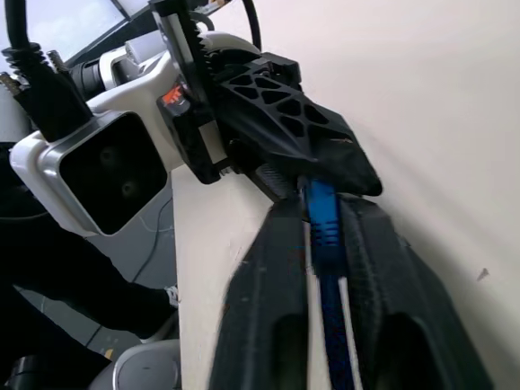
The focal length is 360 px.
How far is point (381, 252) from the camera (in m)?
0.068
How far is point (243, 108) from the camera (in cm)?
12.8
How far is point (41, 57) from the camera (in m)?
0.127
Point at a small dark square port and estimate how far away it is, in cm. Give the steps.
Pixel: (114, 172)
Opposite edges: (80, 201), (154, 146)
Apparent span = √((154 - 80)² + (201 - 146)²) = 92 px
Actual span ≈ 3.9 cm
Distance = focal length · actual span / apparent span = 360 · 3.9 / 92 = 15.3 cm
